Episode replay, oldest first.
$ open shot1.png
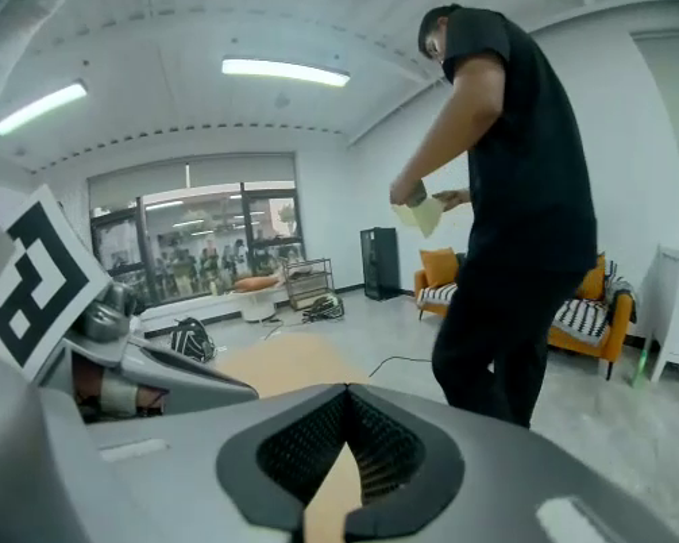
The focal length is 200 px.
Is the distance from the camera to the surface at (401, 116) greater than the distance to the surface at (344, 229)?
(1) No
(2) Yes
1
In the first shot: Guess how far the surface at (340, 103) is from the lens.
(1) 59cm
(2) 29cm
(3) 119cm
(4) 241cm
4
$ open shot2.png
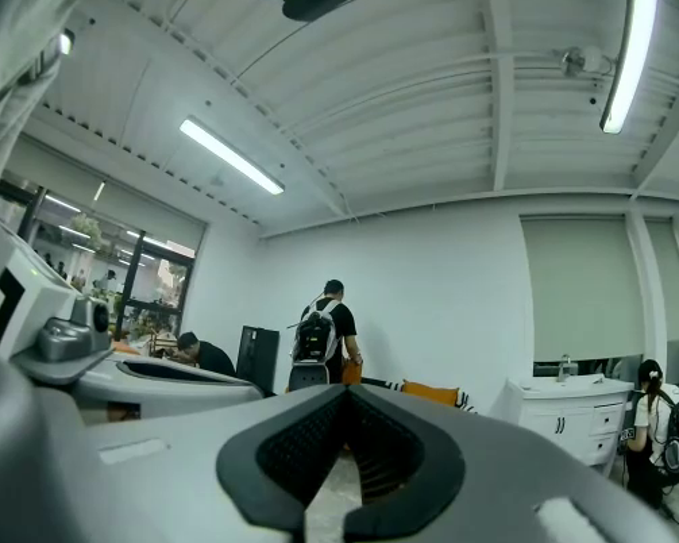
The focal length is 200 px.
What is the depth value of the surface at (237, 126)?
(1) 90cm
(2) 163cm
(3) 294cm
2
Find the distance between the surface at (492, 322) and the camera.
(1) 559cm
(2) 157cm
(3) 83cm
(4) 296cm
2
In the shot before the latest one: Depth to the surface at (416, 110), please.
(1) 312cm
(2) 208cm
2
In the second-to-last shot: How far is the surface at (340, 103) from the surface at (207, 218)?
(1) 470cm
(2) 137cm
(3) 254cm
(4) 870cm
3
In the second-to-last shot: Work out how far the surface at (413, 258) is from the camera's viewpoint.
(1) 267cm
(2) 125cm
1
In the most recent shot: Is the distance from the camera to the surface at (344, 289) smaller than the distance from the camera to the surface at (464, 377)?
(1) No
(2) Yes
1
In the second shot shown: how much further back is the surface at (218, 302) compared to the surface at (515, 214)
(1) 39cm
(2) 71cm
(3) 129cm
3
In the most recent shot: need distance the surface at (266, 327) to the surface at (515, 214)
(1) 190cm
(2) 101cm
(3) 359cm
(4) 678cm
3
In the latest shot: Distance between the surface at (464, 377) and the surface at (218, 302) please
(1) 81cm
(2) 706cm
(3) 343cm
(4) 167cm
3
